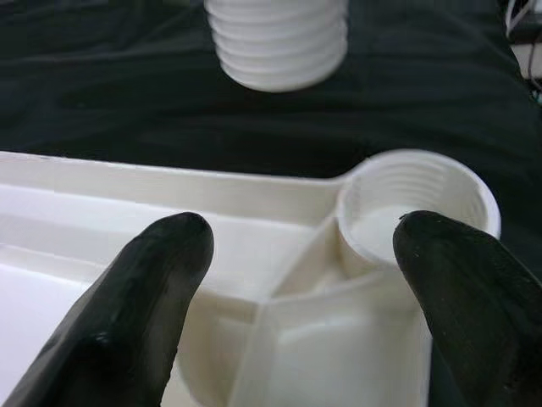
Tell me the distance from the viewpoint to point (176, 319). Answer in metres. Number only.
0.08
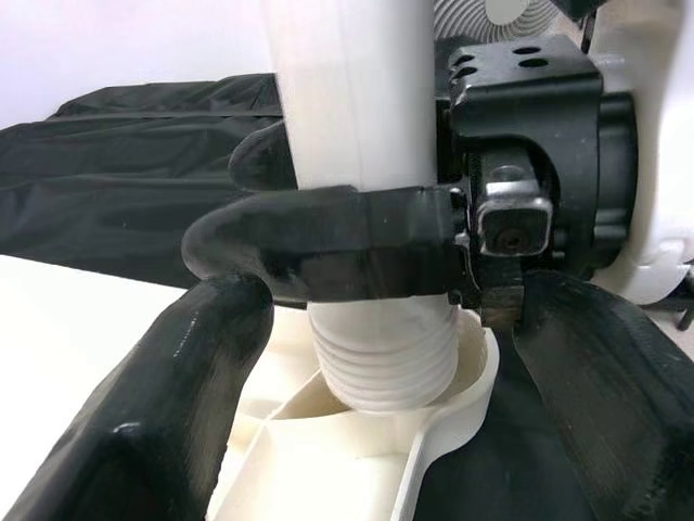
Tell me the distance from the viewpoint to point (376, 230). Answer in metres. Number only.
0.09
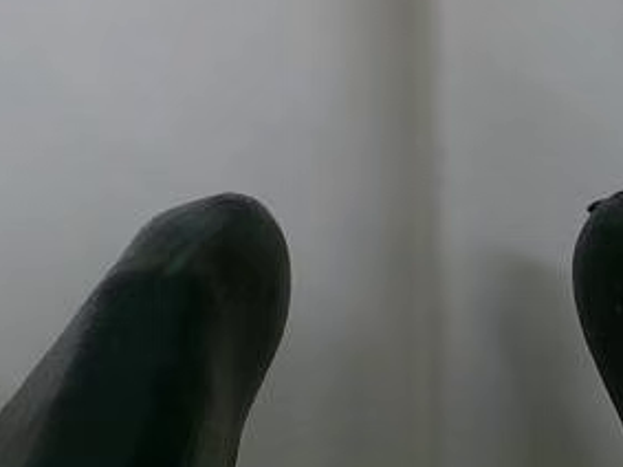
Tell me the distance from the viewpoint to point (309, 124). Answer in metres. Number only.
0.14
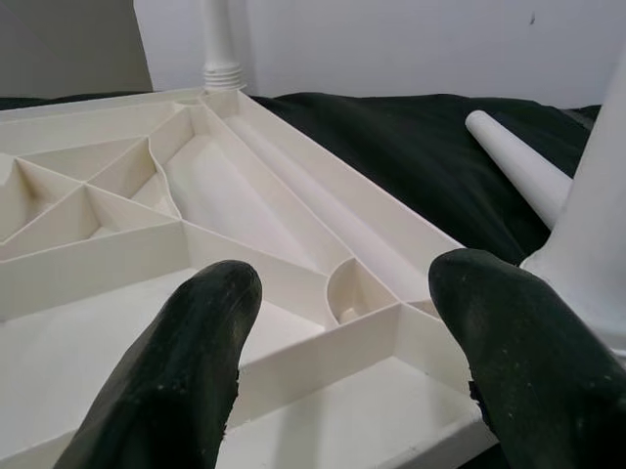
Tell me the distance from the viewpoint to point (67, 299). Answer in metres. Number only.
0.20
